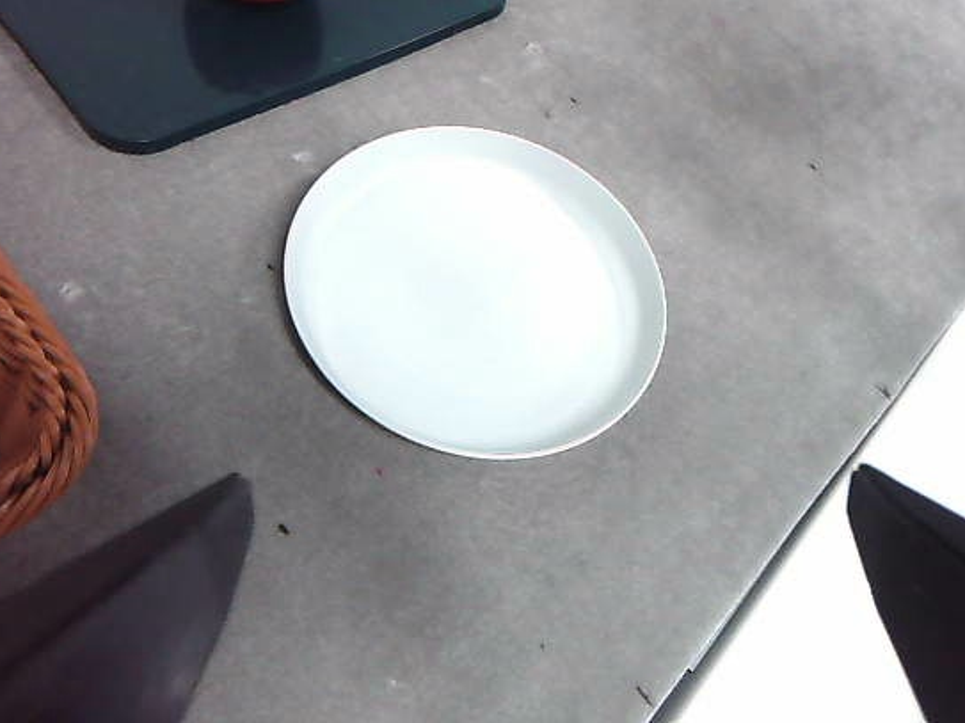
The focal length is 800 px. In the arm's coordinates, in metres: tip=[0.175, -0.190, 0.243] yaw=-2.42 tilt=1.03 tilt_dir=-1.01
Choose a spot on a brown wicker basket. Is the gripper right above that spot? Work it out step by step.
Brown wicker basket: at (32, 393)
Where the gripper would land: below the image
Offset right in the image ≈ -0.136 m
Offset up in the image ≈ 0.083 m
Image right, in the arm's axes = (cos(yaw), sin(yaw)) = (cos(-2.42), sin(-2.42)) = (-0.751, -0.661)
Image up, in the arm's axes = (-sin(yaw), cos(yaw)) = (0.661, -0.751)
Move = offset right * image right + offset up * image up = -0.136 * (-0.751, -0.661) + 0.083 * (0.661, -0.751) = (0.157, 0.028) m
New position = tip + move = (0.175, -0.190) + (0.157, 0.028) = (0.332, -0.162) m
Length of the move = sqrt(0.157^2 + 0.028^2) = 0.159 m
Lined up (within 0.02 m)? 0.159 >= 0.02, so no
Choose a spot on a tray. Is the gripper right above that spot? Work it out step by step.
Tray: at (159, 61)
Where the gripper would land: below the image
Offset right in the image ≈ -0.159 m
Offset up in the image ≈ 0.295 m
Image right, in the arm's axes = (cos(yaw), sin(yaw)) = (cos(-2.42), sin(-2.42)) = (-0.751, -0.661)
Image up, in the arm's axes = (-sin(yaw), cos(yaw)) = (0.661, -0.751)
Move = offset right * image right + offset up * image up = -0.159 * (-0.751, -0.661) + 0.295 * (0.661, -0.751) = (0.314, -0.116) m
New position = tip + move = (0.175, -0.190) + (0.314, -0.116) = (0.489, -0.306) m
Length of the move = sqrt(0.314^2 + (-0.116)^2) = 0.335 m
Lined up (within 0.02 m)? 0.335 >= 0.02, so no
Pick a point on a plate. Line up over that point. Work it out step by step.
Plate: at (478, 301)
Where the gripper would land: below the image
Offset right in the image ≈ 0.016 m
Offset up in the image ≈ 0.189 m
Image right, in the arm's axes = (cos(yaw), sin(yaw)) = (cos(-2.42), sin(-2.42)) = (-0.751, -0.661)
Image up, in the arm's axes = (-sin(yaw), cos(yaw)) = (0.661, -0.751)
Move = offset right * image right + offset up * image up = 0.016 * (-0.751, -0.661) + 0.189 * (0.661, -0.751) = (0.113, -0.153) m
New position = tip + move = (0.175, -0.190) + (0.113, -0.153) = (0.288, -0.343) m
Length of the move = sqrt(0.113^2 + (-0.153)^2) = 0.190 m
Lined up already (within 0.02 m)? 0.190 >= 0.02, so no
